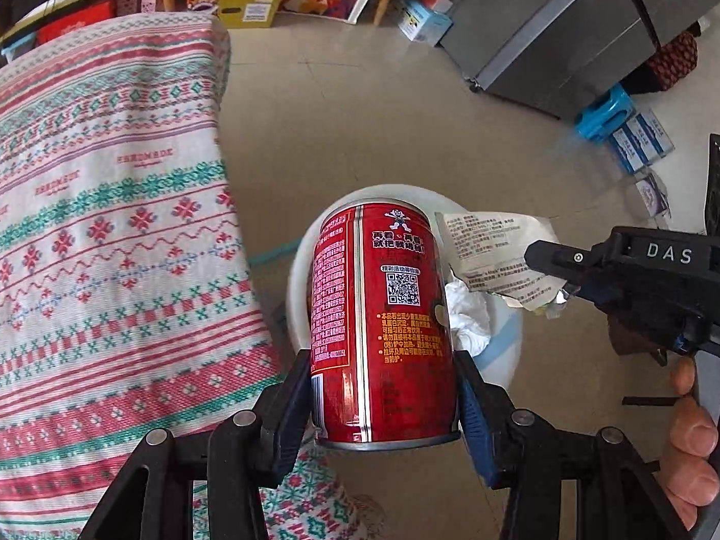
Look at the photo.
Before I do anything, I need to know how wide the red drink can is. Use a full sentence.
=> Width-wise, the red drink can comes in at 4.2 centimetres.
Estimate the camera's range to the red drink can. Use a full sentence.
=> In this image, the depth of the red drink can is roughly 8.0 centimetres.
